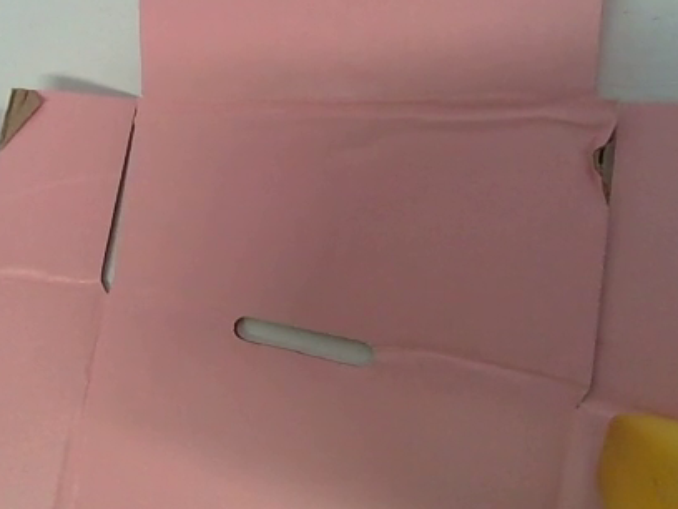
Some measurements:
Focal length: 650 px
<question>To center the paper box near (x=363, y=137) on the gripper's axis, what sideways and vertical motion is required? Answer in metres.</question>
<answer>right by 0.013 and up by 0.029</answer>
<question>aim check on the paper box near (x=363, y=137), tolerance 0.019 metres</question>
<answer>no</answer>
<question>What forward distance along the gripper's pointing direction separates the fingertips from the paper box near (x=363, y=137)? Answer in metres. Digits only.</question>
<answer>0.046</answer>
